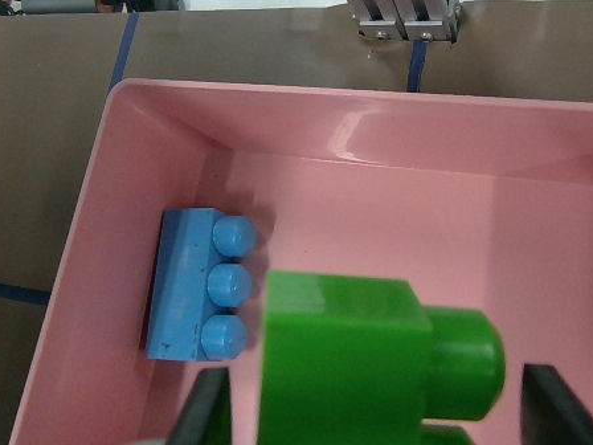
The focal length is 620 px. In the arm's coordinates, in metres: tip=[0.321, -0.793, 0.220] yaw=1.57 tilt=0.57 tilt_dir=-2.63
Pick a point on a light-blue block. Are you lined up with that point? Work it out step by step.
Light-blue block: pixel (200, 278)
Where the gripper would land: (373, 391)
Error right in the image ≈ -0.153 m
Error up in the image ≈ 0.075 m
Image right, in the arm's axes = (cos(yaw), sin(yaw)) = (cos(1.57), sin(1.57)) = (0.001, 1.000)
Image up, in the arm's axes = (-sin(yaw), cos(yaw)) = (-1.000, 0.001)
Move = error right · image right + error up · image up = -0.153 · (0.001, 1.000) + 0.075 · (-1.000, 0.001) = (-0.075, -0.153) m
New position = tip + move = (0.321, -0.793) + (-0.075, -0.153) = (0.246, -0.946) m
Length of the move = √((-0.075)² + (-0.153)²) = 0.170 m
Lined up (within 0.02 m)? 0.170 ≥ 0.02, so no
